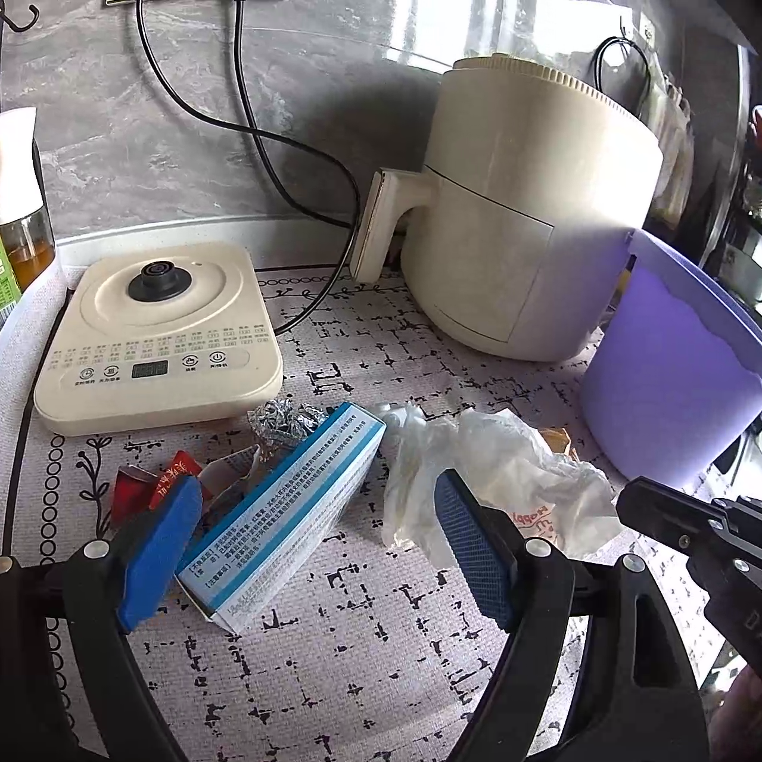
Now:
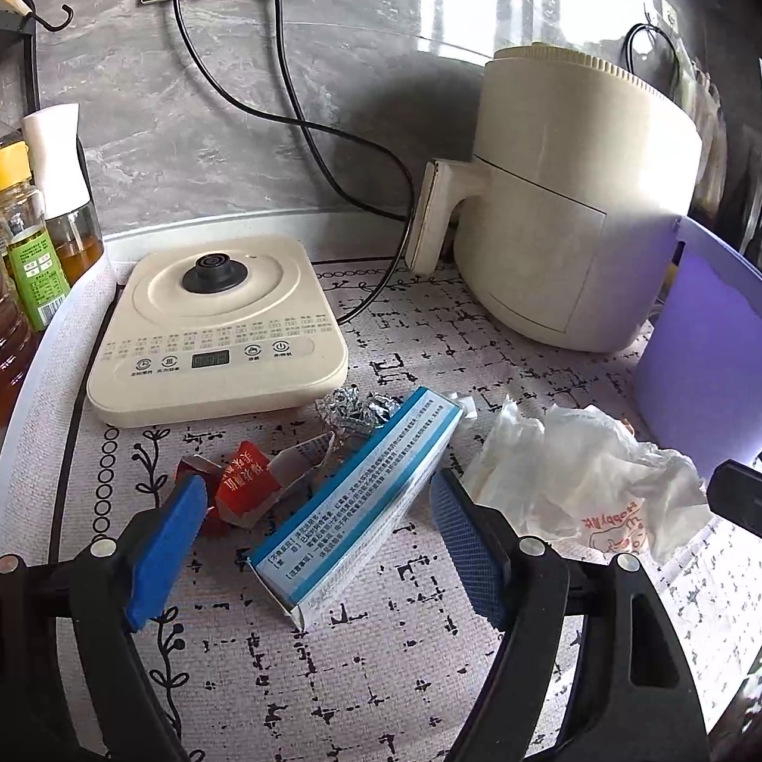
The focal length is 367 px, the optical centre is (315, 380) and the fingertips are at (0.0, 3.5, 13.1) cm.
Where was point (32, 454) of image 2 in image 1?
out of view
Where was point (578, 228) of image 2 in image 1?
[525, 240]
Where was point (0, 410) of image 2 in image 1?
out of view
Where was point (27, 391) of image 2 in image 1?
out of view
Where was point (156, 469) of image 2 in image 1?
[98, 476]
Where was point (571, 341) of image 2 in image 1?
[513, 351]
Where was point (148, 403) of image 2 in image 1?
[90, 413]
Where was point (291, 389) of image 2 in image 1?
[226, 400]
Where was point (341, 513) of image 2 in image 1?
[258, 527]
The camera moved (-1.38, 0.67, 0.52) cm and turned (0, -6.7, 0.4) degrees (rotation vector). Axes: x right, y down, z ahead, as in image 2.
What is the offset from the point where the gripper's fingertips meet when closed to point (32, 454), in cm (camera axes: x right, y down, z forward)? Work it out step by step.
Match in image 1: out of view, so can't triangulate
Depth ≈ 17.4 cm
Right of the camera ≈ -17.5 cm
Down from the camera ≈ 4.6 cm
Offset = (right, down, depth) - fingertips = (-17.5, 4.6, 17.4) - (0.0, 3.5, 13.1) = (-17.5, 1.1, 4.3) cm
Between the fingers? no
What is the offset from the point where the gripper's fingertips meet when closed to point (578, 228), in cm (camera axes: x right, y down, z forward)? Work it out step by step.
Match in image 1: (525, 240)
Lens distortion: too large to triangulate
Depth ≈ 20.0 cm
Right of the camera ≈ 19.3 cm
Down from the camera ≈ -11.1 cm
Offset = (right, down, depth) - fingertips = (19.3, -11.1, 20.0) - (0.0, 3.5, 13.1) = (19.3, -14.6, 6.9) cm
Between the fingers? no
